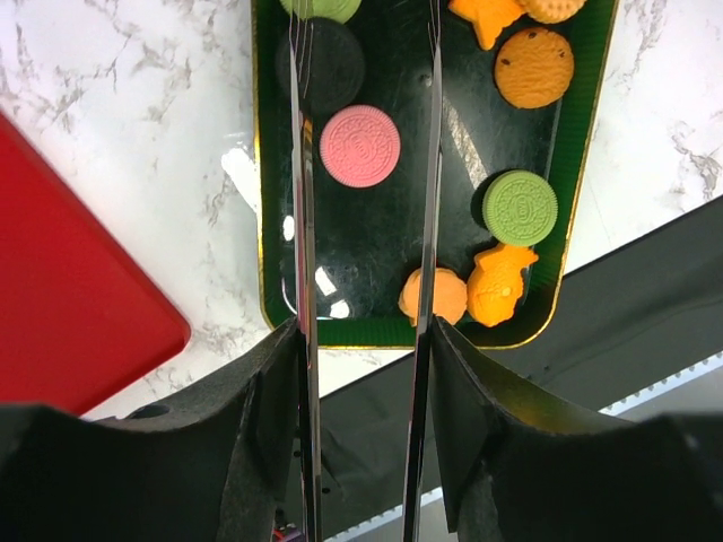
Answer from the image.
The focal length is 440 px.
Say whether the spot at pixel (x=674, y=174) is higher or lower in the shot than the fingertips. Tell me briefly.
In the shot, the spot at pixel (x=674, y=174) appears higher than the fingertips.
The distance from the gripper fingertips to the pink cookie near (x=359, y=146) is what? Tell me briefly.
The Euclidean distance from the gripper fingertips to the pink cookie near (x=359, y=146) is 13.1 cm.
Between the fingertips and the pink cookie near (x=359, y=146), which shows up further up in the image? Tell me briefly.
The pink cookie near (x=359, y=146) is further up in the image.
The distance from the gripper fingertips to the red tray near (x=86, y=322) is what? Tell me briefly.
The Euclidean distance from the gripper fingertips to the red tray near (x=86, y=322) is 21.8 cm.
